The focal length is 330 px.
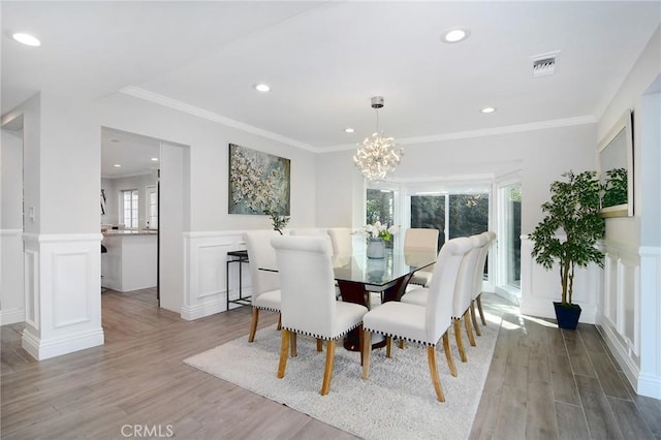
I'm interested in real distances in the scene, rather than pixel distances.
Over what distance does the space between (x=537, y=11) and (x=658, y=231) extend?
1.67 m

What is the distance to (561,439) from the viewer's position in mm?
1783

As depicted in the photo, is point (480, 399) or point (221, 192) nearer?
point (480, 399)

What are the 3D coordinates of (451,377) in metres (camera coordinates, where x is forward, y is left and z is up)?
(2.42, -0.89, -1.16)

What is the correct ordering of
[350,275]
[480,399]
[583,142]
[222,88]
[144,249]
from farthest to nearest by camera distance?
[144,249] > [583,142] > [222,88] > [350,275] > [480,399]

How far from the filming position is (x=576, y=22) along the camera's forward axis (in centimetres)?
205

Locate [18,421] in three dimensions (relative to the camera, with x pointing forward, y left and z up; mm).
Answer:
(1896, 1796, -1161)

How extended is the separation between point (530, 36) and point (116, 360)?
12.9 ft

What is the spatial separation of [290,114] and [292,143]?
1370mm

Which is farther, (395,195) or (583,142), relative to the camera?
(395,195)

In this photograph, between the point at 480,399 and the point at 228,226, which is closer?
the point at 480,399

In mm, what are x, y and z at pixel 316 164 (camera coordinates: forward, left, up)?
(5906, 250, 989)

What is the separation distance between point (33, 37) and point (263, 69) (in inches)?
57.3

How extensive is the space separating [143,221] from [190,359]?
25.3 feet

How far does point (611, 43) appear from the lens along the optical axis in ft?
7.52

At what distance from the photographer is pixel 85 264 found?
2.96 meters

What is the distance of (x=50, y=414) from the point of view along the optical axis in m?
1.97

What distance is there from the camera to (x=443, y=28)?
6.97ft

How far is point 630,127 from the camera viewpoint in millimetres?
2541

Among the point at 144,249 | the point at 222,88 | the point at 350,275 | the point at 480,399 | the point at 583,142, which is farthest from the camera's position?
the point at 144,249

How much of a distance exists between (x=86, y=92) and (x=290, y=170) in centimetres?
294

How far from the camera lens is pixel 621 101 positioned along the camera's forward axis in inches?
115

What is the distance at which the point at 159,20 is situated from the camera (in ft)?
5.69
